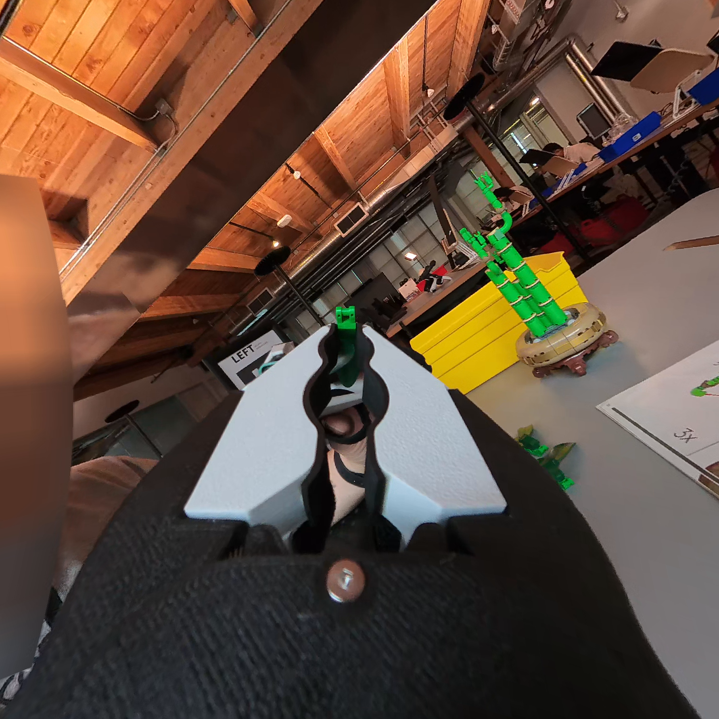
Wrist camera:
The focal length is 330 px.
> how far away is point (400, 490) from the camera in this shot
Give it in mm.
69 mm
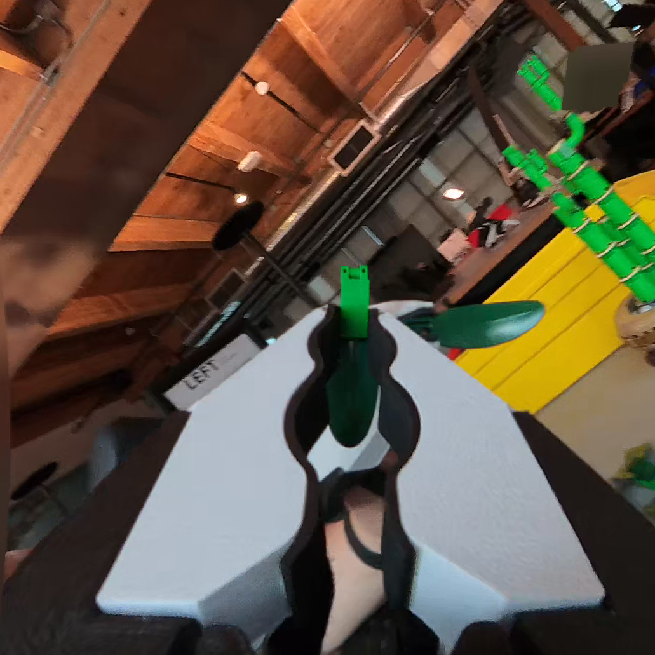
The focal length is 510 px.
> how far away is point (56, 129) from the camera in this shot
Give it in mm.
3244 mm
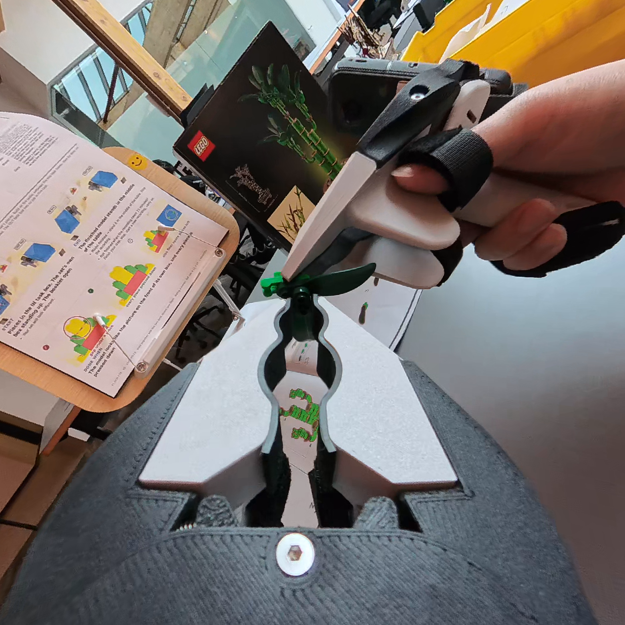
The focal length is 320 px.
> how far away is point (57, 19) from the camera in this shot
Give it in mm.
3423 mm
